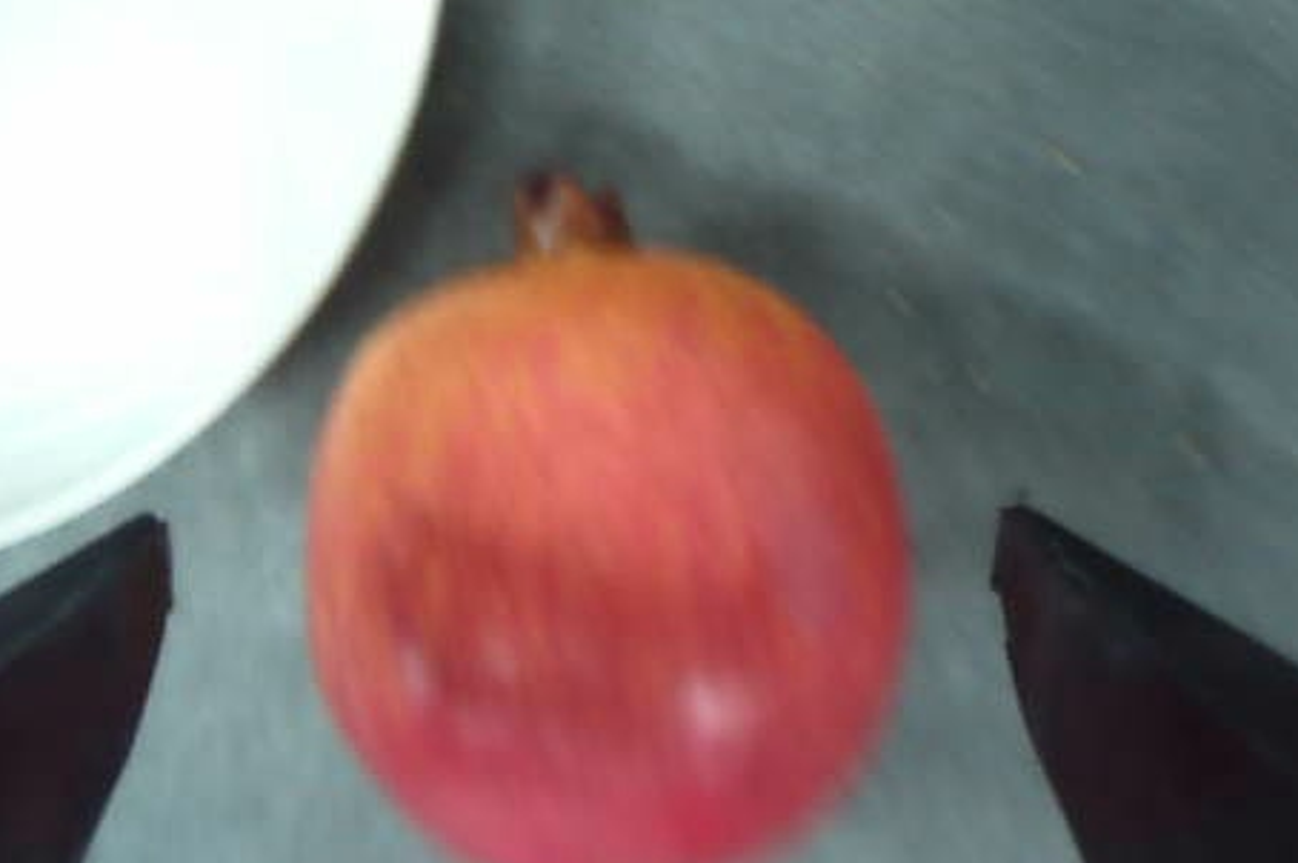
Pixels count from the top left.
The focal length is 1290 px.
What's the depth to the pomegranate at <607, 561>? about 13.2cm
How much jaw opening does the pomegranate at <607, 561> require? about 7.3cm
